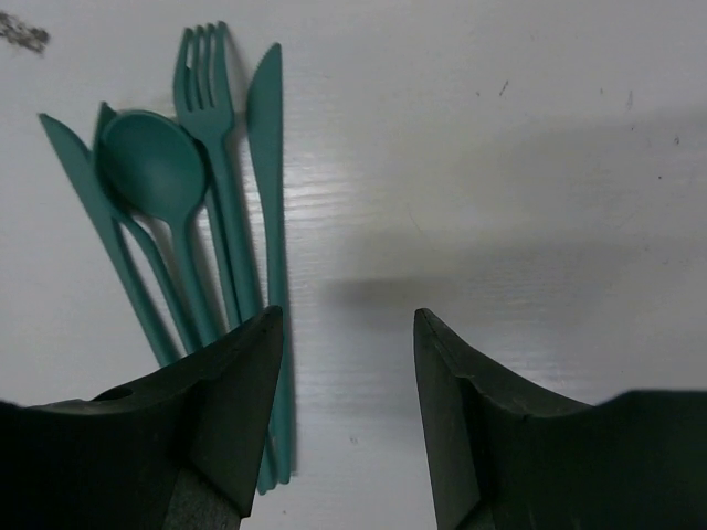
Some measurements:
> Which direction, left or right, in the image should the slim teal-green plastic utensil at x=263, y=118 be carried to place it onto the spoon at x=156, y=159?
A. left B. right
A. left
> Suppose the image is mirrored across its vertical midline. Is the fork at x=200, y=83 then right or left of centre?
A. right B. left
A. right
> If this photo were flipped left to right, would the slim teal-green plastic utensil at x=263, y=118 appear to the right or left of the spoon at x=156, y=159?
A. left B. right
A. left
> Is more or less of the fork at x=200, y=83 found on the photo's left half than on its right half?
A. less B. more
B. more
